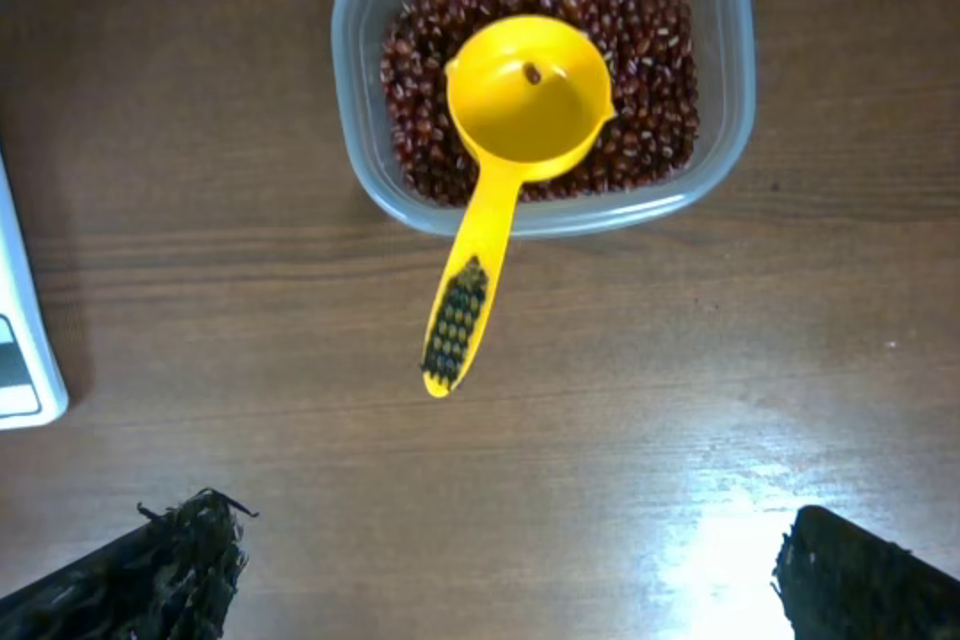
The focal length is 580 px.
the scale at x=9, y=392 left-right relation to gripper = left
fingertip approach offset of the bowl at x=589, y=214 = 0.156 m
the bowl at x=589, y=214 lateral side relative to the gripper = right
TCP to the scale at x=9, y=392 along tool axis = 0.185 m
distance from fingertips to the yellow scoop at x=527, y=72 = 0.212 m
Cam view up-or-down from the tool axis for the bowl at x=589, y=214 = up
